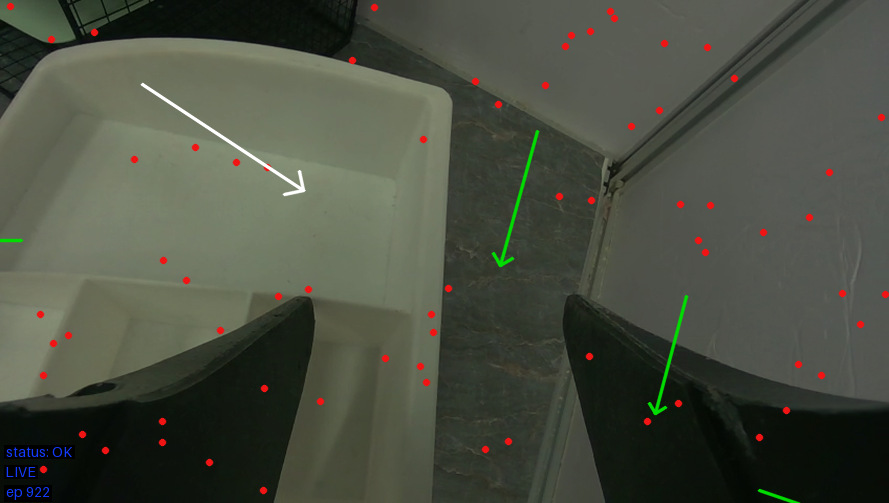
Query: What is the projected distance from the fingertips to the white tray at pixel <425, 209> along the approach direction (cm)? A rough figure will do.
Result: about 4 centimeters
